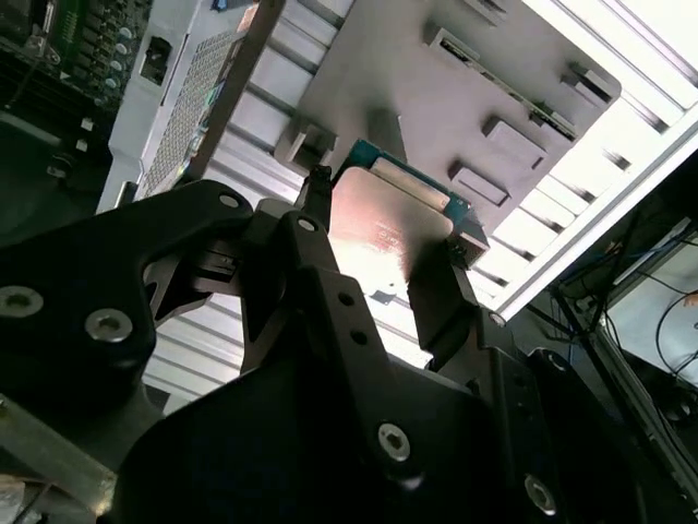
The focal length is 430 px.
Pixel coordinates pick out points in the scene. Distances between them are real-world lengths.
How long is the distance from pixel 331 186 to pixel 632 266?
1304 mm

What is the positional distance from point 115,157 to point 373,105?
0.687 feet

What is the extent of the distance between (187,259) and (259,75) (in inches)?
11.67

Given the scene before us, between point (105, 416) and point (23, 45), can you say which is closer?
point (105, 416)

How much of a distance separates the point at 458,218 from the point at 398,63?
0.243 meters

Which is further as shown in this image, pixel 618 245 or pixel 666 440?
pixel 618 245

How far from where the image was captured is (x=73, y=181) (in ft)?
1.101

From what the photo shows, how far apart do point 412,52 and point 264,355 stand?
30.9 centimetres

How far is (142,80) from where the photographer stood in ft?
0.637

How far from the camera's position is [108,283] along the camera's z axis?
7.1 centimetres

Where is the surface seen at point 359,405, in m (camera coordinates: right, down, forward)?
(0.002, 0.022, 0.064)

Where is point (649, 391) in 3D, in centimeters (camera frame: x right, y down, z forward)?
(119.2, 51.8, 168.7)

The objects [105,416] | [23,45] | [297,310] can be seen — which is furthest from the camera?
[23,45]

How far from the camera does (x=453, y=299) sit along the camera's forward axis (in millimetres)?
130

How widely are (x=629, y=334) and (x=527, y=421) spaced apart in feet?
5.426

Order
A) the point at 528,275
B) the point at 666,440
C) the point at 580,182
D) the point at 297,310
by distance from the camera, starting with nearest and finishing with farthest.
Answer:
the point at 297,310, the point at 580,182, the point at 528,275, the point at 666,440

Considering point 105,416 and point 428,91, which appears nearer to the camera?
point 105,416

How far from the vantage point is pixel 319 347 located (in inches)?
3.05

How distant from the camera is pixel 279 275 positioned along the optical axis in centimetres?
10.2

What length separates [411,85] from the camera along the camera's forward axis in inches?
13.74

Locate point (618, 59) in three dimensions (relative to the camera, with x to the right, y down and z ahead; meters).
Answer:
(0.215, -0.159, 0.339)

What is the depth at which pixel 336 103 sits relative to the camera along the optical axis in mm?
359

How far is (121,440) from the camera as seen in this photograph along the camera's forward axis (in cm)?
6.0
